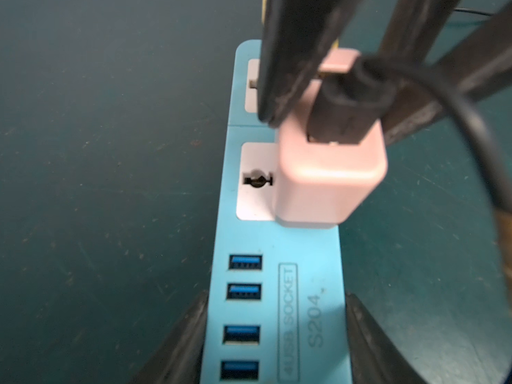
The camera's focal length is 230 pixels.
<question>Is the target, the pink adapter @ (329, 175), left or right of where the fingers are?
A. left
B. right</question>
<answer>B. right</answer>
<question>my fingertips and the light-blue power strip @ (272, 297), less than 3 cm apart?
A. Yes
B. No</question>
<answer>A. Yes</answer>
